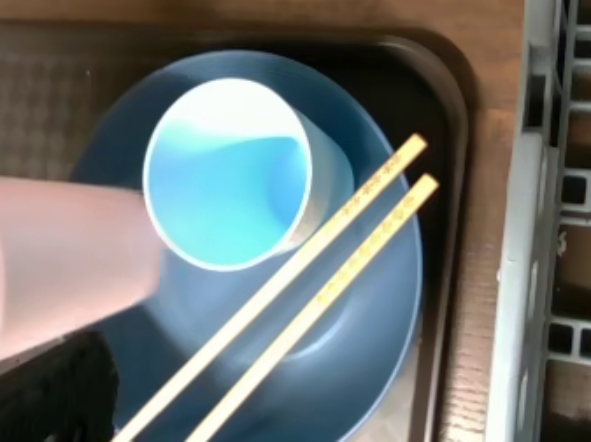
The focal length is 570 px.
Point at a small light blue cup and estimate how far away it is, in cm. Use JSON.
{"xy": [246, 171], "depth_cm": 28.8}
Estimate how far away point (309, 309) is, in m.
0.239
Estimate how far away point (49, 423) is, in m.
0.077
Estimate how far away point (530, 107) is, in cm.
19.3
